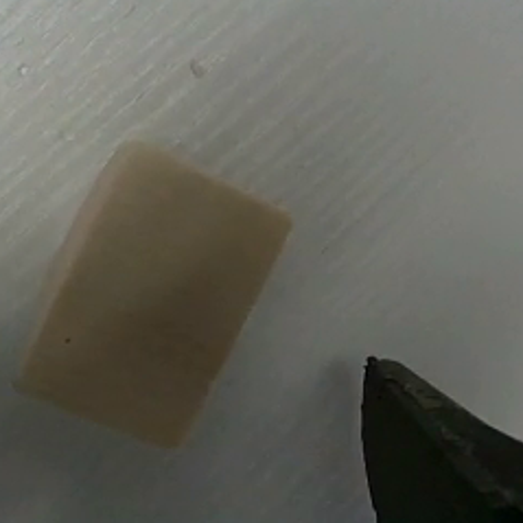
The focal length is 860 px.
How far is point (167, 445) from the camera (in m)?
0.160
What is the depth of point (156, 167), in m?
0.146
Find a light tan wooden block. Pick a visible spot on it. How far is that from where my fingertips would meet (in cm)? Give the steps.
Where the fingertips would meet: at (160, 378), depth ≈ 14.9 cm
Light tan wooden block: at (160, 268), depth ≈ 14.8 cm
Ahead = object depth - fingertip depth = 14.8 - 14.9 = -0.1 cm
Right of the fingertips ≈ 0.0 cm
Down from the fingertips ≈ -1.9 cm
Distance = √(ahead² + right² + down²) = √((-0.1)² + 0.0² + (-1.9)²) = 1.9 cm
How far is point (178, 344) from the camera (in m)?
0.152
